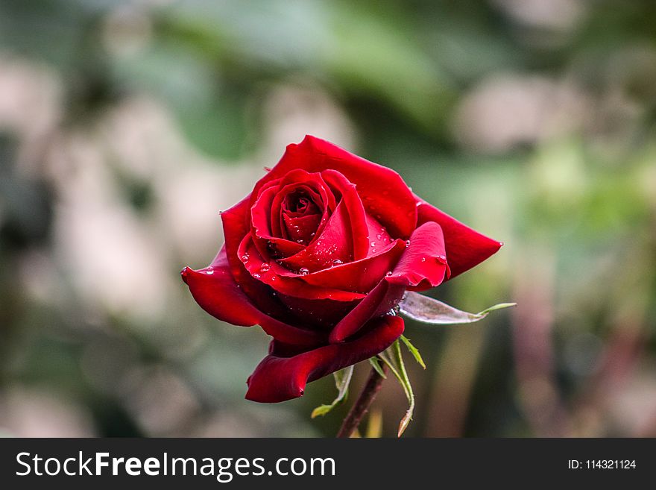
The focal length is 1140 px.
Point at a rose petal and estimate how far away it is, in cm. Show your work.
Location: (360, 174)
Edge pixels: (287, 147), (415, 212)
Size in pixels = √((415 - 287)² + (212 - 147)²) = 144 px
True size ≈ 4.2 cm
Distance from the camera = focal length · true size / size in pixels = 1140 · 4.2 / 144 = 33.2 cm
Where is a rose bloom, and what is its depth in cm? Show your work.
Location: (327, 263)
Edge pixels: (226, 321), (430, 205)
Size in pixels = √((430 - 226)² + (321 - 205)²) = 235 px
True size ≈ 6.5 cm
Distance from the camera = focal length · true size / size in pixels = 1140 · 6.5 / 235 = 31.5 cm
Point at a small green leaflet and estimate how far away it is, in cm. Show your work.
Location: (440, 310)
Edge pixels: (399, 307), (513, 306)
Size in pixels = √((513 - 399)² + (307 - 306)²) = 114 px
True size ≈ 3.3 cm
Distance from the camera = focal length · true size / size in pixels = 1140 · 3.3 / 114 = 33.0 cm
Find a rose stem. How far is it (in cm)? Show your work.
Location: (362, 403)
Edge pixels: (342, 437), (385, 365)
Size in pixels = √((385 - 342)² + (437 - 365)²) = 84 px
True size ≈ 2.3 cm
Distance from the camera = focal length · true size / size in pixels = 1140 · 2.3 / 84 = 31.2 cm
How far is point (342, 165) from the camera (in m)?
0.333
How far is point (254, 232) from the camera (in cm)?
31.9
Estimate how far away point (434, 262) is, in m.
0.309
